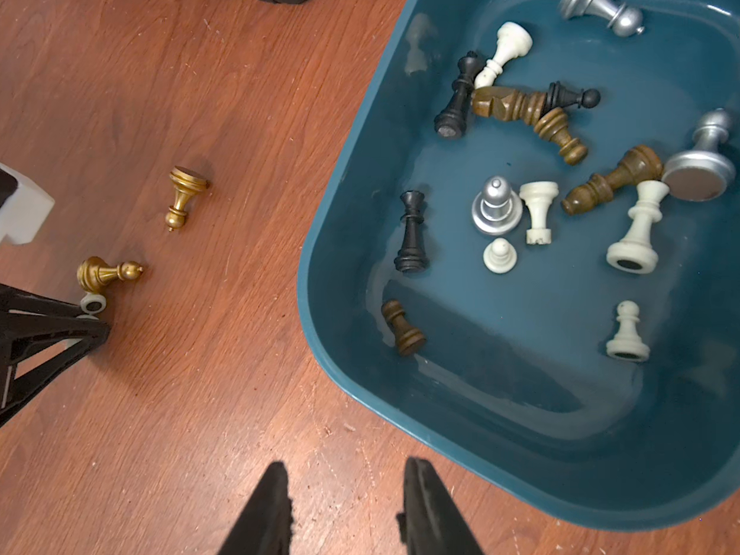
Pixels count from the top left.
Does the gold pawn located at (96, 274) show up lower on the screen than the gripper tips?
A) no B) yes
A) no
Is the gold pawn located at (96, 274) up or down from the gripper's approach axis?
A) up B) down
B) down
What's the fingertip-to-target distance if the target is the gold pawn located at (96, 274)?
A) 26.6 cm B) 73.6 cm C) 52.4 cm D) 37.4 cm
A) 26.6 cm
